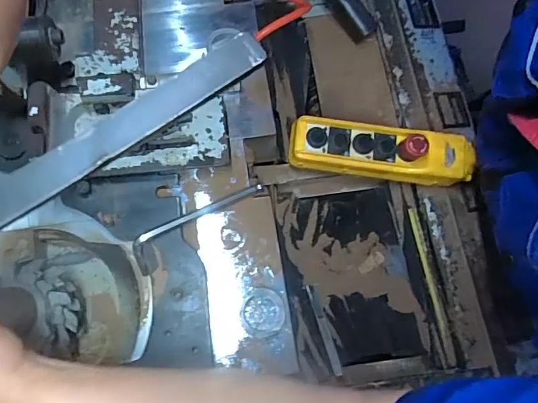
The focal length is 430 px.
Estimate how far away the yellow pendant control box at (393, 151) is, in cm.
56.9
